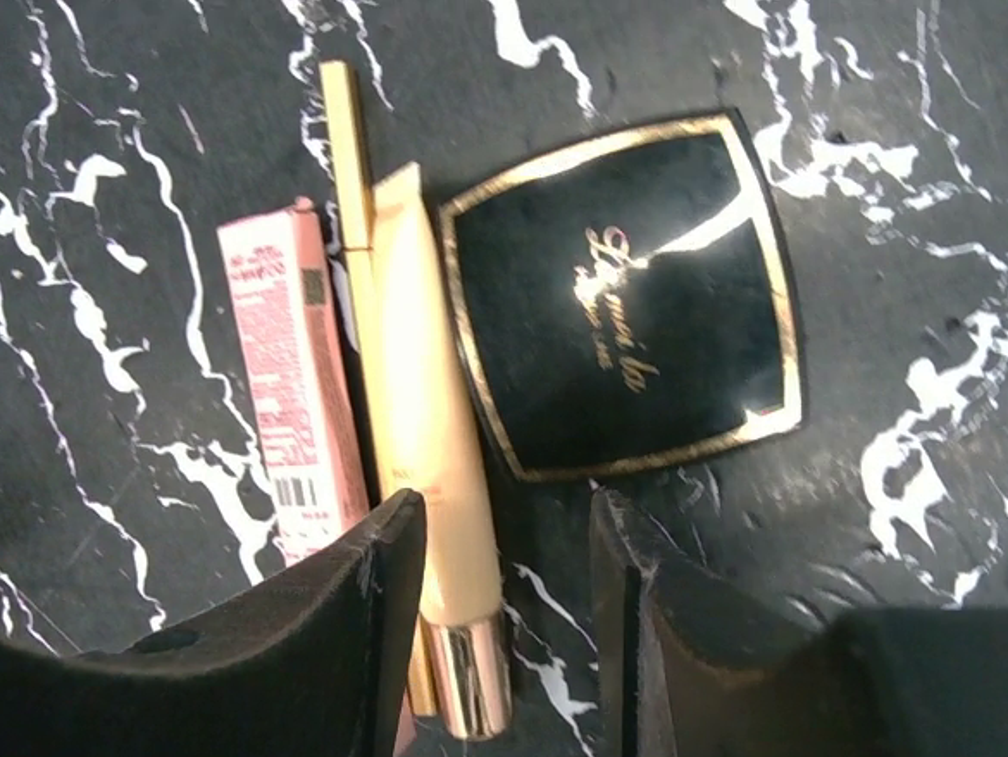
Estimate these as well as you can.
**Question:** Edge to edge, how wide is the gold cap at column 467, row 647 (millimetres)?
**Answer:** 17 mm

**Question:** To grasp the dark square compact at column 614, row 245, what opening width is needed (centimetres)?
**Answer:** 7 cm

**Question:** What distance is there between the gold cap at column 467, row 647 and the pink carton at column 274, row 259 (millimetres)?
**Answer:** 94 mm

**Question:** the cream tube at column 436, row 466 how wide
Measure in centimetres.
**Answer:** 2 cm

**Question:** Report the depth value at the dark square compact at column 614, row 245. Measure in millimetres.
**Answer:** 144 mm

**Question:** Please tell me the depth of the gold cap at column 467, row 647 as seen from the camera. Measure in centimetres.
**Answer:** 17 cm

